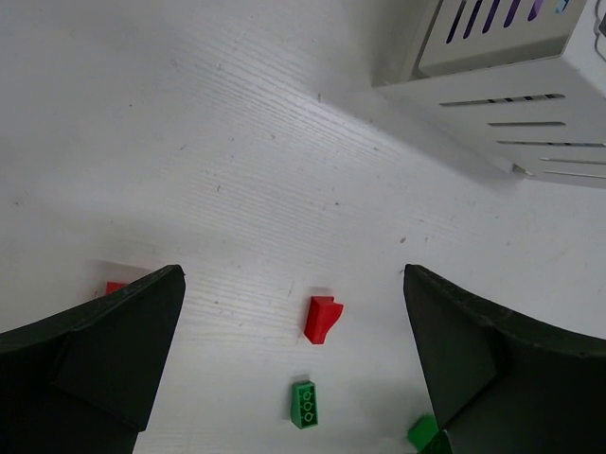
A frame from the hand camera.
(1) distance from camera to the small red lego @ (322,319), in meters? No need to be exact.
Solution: 0.27 m
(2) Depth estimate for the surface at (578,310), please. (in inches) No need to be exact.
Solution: 17 in
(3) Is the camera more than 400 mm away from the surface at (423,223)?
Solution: nope
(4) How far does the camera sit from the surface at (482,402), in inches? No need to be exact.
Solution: 3 in
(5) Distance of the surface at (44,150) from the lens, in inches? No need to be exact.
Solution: 7 in
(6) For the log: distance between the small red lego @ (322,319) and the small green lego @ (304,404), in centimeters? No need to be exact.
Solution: 7 cm
